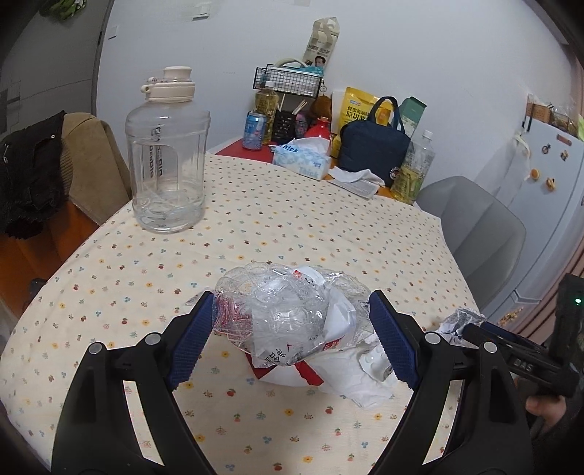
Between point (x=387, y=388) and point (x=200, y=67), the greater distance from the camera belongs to point (x=200, y=67).
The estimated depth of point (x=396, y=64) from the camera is 69.2 centimetres.
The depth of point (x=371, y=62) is 71.1 centimetres.
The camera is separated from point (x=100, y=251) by 22.5 centimetres.
